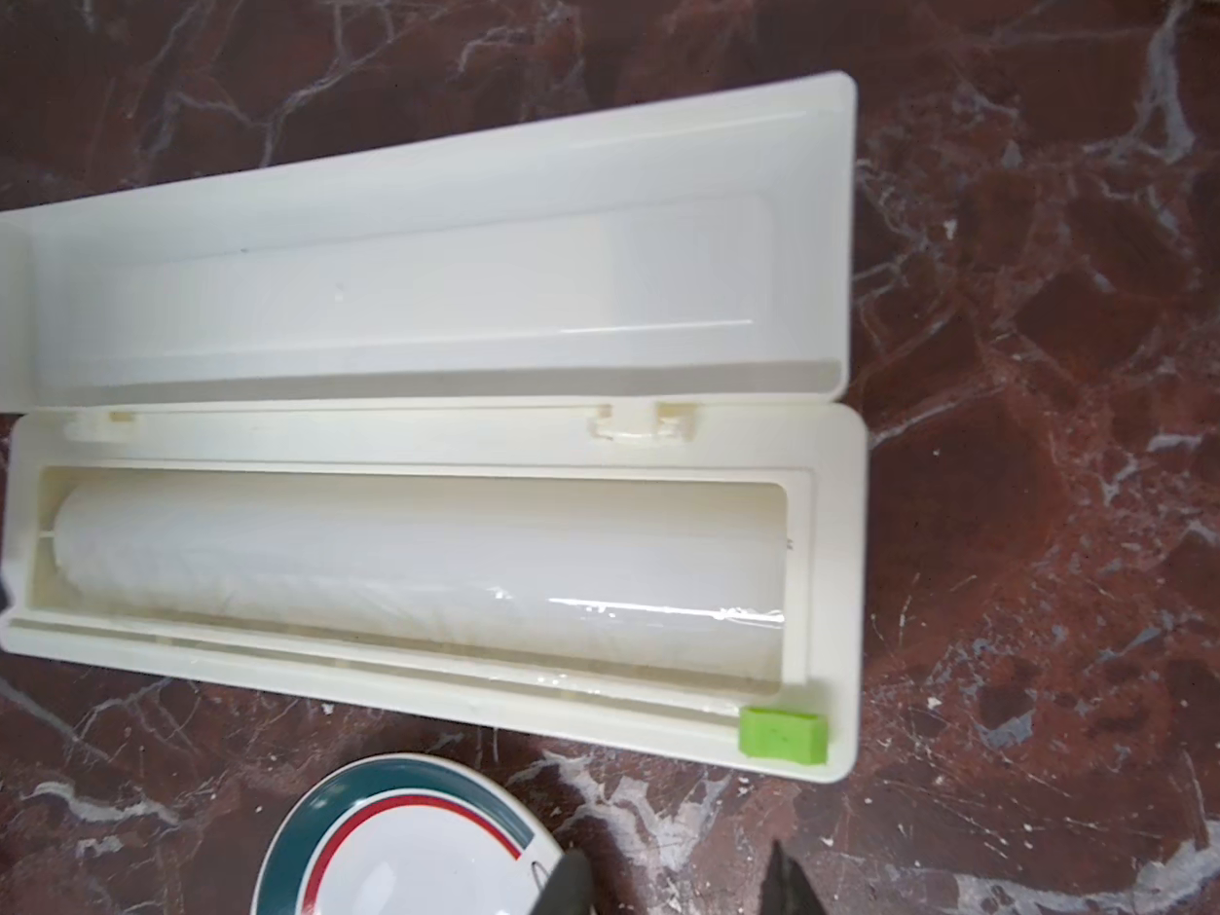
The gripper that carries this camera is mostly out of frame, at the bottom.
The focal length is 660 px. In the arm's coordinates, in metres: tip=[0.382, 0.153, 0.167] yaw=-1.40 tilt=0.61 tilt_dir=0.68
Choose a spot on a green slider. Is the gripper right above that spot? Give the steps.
Green slider: pixel (774, 733)
Spot straight below the gripper: (769, 744)
Error right in the image ~ 0.001 m
Error up in the image ~ 0.002 m
Image right, in the arm's axes = (cos(yaw), sin(yaw)) = (cos(-1.40), sin(-1.40)) = (0.170, -0.985)
Image up, in the arm's axes = (-sin(yaw), cos(yaw)) = (0.985, 0.170)
Move = error right * image right + error up * image up = 0.001 * (0.170, -0.985) + 0.002 * (0.985, 0.170) = (0.002, -0.001) m
Target = tip + move = (0.382, 0.153) + (0.002, -0.001) = (0.384, 0.152) m
Length of the move = sqrt(0.002**2 + (-0.001)**2) = 0.002 m
Lined up (within 0.02 m)? 0.002 < 0.02, so yes
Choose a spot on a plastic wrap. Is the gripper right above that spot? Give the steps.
Plastic wrap: pixel (631, 574)
Spot straight below the gripper: (769, 744)
Error right in the image ~ -0.041 m
Error up in the image ~ 0.038 m
Image right, in the arm's axes = (cos(yaw), sin(yaw)) = (cos(-1.40), sin(-1.40)) = (0.170, -0.985)
Image up, in the arm's axes = (-sin(yaw), cos(yaw)) = (0.985, 0.170)
Move = error right * image right + error up * image up = -0.041 * (0.170, -0.985) + 0.038 * (0.985, 0.170) = (0.030, 0.047) m
Target = tip + move = (0.382, 0.153) + (0.030, 0.047) = (0.412, 0.200) m
Length of the move = sqrt(0.030**2 + 0.047**2) = 0.056 m
Lined up (within 0.02 m)? 0.056 >= 0.02, so no
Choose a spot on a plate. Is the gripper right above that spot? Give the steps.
Plate: pixel (411, 862)
Spot straight below the gripper: (769, 744)
Error right in the image ~ -0.173 m
Error up in the image ~ -0.086 m
Image right, in the arm's axes = (cos(yaw), sin(yaw)) = (cos(-1.40), sin(-1.40)) = (0.170, -0.985)
Image up, in the arm's axes = (-sin(yaw), cos(yaw)) = (0.985, 0.170)
Move = error right * image right + error up * image up = -0.173 * (0.170, -0.985) + (-0.086) * (0.985, 0.170) = (-0.114, 0.156) m
Target = tip + move = (0.382, 0.153) + (-0.114, 0.156) = (0.268, 0.309) m
Length of the move = sqrt((-0.114)**2 + 0.156**2) = 0.193 m
Lined up (within 0.02 m)? 0.193 >= 0.02, so no
